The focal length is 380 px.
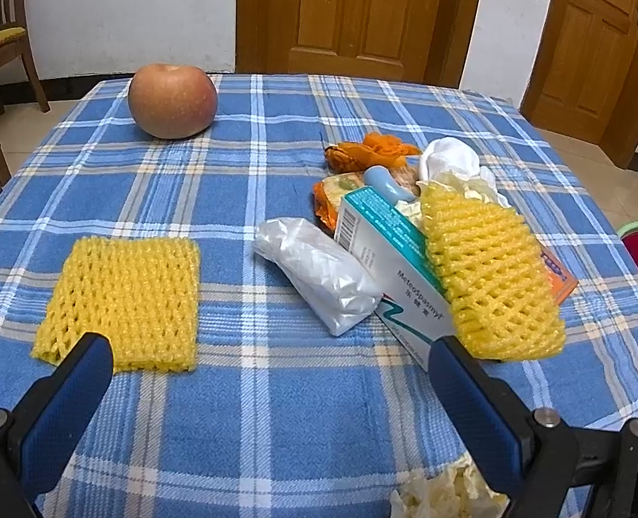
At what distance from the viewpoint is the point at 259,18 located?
1.402 metres

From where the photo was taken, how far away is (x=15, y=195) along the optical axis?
232mm

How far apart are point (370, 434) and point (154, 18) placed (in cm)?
166.9

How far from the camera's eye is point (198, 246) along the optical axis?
22.3 cm

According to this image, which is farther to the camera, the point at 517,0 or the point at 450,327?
the point at 517,0

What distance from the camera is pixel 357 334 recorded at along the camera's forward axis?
0.195m

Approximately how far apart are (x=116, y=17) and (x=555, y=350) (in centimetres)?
176.6

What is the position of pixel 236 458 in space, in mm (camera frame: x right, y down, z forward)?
(-33, 85, 144)

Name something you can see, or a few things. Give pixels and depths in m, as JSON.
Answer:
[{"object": "bench", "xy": [252, 438], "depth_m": 0.151}]

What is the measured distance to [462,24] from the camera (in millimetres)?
1288

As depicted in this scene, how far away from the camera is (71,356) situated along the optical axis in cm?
8.4

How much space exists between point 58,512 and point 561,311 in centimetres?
30.1

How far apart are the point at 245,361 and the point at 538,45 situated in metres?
1.838

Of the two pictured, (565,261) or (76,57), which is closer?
(565,261)

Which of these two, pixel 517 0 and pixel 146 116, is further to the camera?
pixel 517 0

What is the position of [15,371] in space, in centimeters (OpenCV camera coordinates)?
(-15.3, 6.3, 14.5)

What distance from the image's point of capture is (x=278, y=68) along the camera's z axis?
5.493 feet

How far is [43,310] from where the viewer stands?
172 millimetres
